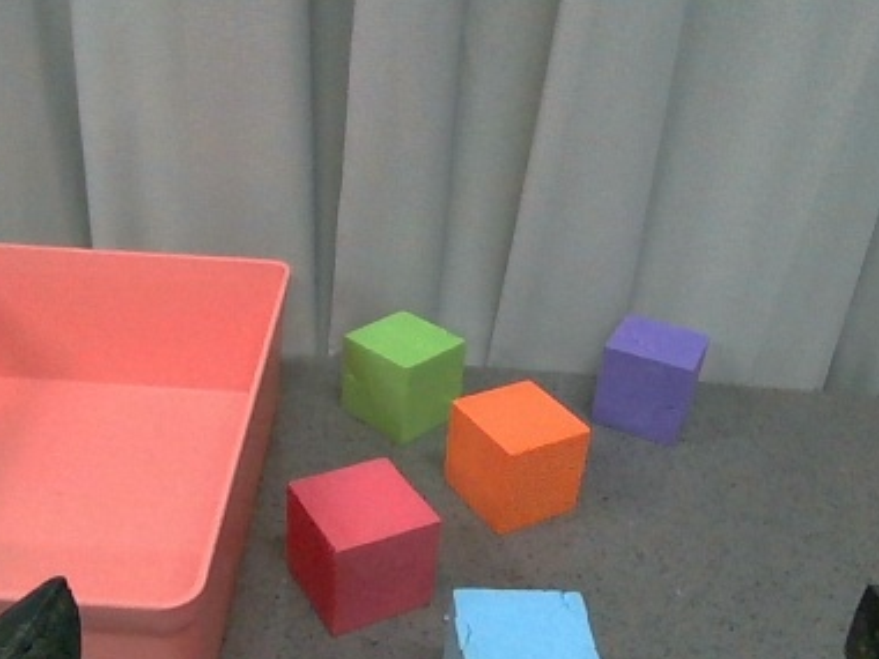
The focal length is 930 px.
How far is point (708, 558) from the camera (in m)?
0.55
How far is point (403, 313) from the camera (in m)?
0.67
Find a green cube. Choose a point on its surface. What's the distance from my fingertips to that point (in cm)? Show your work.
Where the fingertips would meet: pixel (467, 614), depth ≈ 10.2 cm
Green cube: pixel (403, 361), depth ≈ 61.4 cm
Ahead = object depth - fingertip depth = 61.4 - 10.2 = 51.2 cm
Right of the fingertips ≈ 0.9 cm
Down from the fingertips ≈ -7.5 cm
Straight-line distance = √(ahead² + right² + down²) = √(51.2² + 0.9² + (-7.5)²) = 51.8 cm
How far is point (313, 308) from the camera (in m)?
0.72
